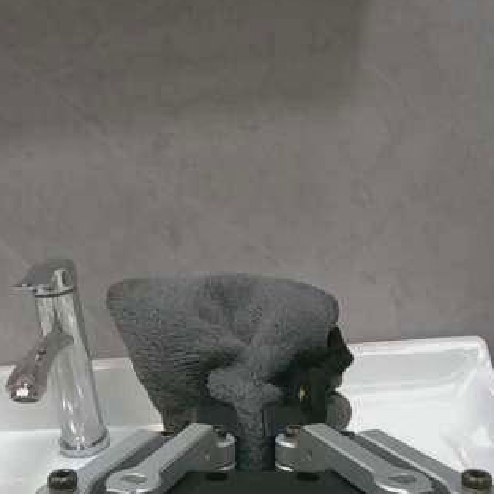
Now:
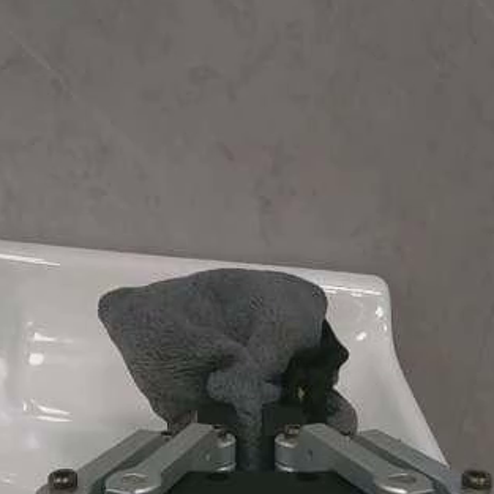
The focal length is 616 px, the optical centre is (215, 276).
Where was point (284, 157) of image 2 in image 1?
[406, 274]
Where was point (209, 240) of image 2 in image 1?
[369, 330]
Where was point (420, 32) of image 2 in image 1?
[472, 193]
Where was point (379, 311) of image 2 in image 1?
[483, 355]
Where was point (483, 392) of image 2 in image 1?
out of view
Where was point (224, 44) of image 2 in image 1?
[362, 220]
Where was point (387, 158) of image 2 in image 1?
[468, 264]
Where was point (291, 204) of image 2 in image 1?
[415, 300]
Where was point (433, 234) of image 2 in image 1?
out of view
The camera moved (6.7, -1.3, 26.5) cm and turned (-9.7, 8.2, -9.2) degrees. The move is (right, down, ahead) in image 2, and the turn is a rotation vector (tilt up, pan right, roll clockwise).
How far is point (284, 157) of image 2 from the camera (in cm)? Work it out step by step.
Match in image 1: (406, 274)
Lens distortion: small
Corrected for the turn = (406, 274) rotated by (9.7, -8.2, 9.2) degrees = (321, 194)
Disparity in x = 321 - 284 = 37 px
Pixels from centre = 321 - 215 = 106 px
Depth = (focal length * move right - pixels from centre * move ahead) / disparity = (616 * 6.7 - 106 * 26.5) / 37 = (4127.2 - 2809) / 37 = 1318.2 / 37 = 35.6 cm
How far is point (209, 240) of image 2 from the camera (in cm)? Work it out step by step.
Match in image 1: (369, 330)
Lens distortion: small
Corrected for the turn = (369, 330) rotated by (9.7, -8.2, 9.2) degrees = (276, 242)
Disparity in x = 276 - 209 = 67 px
Pixels from centre = 276 - 215 = 61 px
Depth = (focal length * move right - pixels from centre * move ahead) / disparity = (616 * 6.7 - 61 * 26.5) / 67 = (4127.2 - 1616.5) / 67 = 2510.7 / 67 = 37.5 cm
